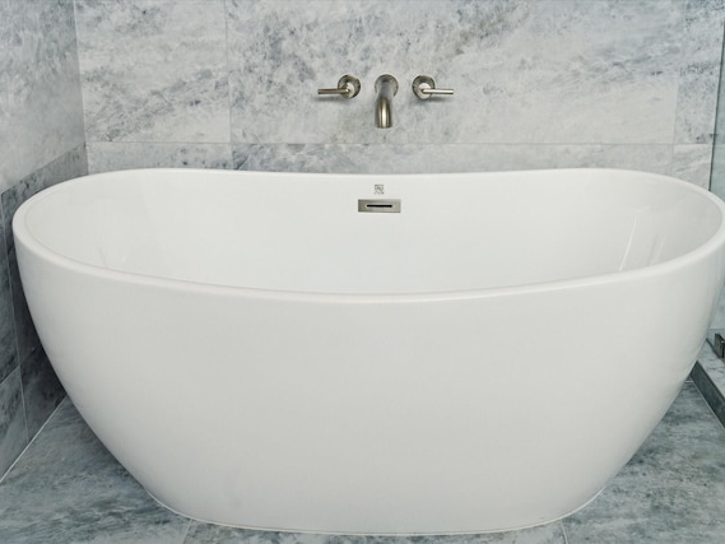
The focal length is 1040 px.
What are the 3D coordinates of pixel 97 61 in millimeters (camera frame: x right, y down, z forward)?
(-770, -611, 3046)

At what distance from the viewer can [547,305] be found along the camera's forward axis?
6.27ft

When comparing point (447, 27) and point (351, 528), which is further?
point (447, 27)

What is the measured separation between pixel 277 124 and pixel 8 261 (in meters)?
0.90

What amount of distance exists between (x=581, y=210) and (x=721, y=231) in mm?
627

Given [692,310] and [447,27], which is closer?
[692,310]

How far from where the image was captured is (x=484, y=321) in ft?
6.25

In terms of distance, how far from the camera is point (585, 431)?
2.09 metres

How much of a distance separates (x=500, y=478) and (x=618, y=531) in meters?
0.34

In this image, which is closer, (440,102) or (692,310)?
(692,310)

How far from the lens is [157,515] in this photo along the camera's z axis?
2.34 meters

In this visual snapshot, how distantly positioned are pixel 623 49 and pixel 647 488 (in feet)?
4.06

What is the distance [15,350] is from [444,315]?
121 cm

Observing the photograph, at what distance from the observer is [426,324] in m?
1.89

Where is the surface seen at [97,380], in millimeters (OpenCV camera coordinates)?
(-537, 220, 2124)

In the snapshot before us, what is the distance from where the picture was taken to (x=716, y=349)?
117 inches

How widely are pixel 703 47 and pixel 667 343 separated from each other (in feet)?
3.92

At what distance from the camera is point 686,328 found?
2081 mm

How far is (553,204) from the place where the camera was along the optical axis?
9.30 feet

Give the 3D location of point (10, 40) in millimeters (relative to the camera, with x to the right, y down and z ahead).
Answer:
(-848, -559, 2532)

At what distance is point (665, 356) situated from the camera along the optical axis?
2074 millimetres
